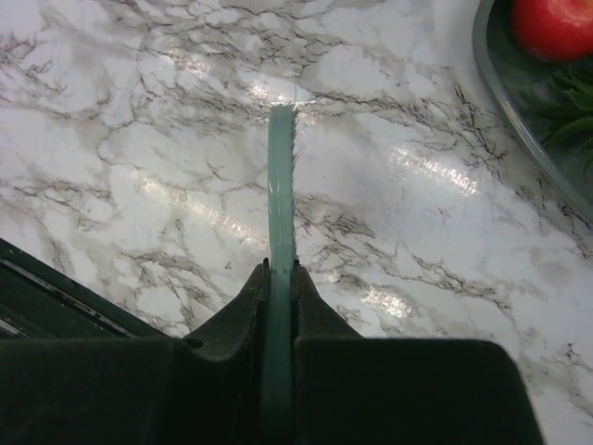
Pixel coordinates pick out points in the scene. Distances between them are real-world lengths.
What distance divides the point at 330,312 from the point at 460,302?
0.298 m

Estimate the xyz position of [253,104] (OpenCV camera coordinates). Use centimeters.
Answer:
(-4.5, -11.7, 35.5)

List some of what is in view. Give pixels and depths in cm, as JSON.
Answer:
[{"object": "fruit tray", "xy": [533, 111], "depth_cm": 31.0}]

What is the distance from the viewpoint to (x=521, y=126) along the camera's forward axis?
10.16 inches

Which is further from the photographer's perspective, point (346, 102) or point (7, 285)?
point (7, 285)

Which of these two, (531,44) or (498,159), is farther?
(498,159)

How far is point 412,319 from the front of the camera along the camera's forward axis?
1.171 feet

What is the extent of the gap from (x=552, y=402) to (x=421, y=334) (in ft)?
0.453

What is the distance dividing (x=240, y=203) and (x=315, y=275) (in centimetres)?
10.6

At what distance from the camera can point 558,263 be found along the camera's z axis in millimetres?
326

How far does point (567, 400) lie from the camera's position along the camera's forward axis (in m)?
0.341

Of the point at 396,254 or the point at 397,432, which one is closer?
the point at 397,432

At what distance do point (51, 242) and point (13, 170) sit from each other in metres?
0.093

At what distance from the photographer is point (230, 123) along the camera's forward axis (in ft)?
1.186

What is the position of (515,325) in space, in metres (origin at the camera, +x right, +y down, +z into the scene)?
(0.205, 0.096, 0.340)

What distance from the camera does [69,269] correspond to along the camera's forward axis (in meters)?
0.420

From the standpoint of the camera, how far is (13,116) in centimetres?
40.5

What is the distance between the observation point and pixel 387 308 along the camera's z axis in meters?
0.360
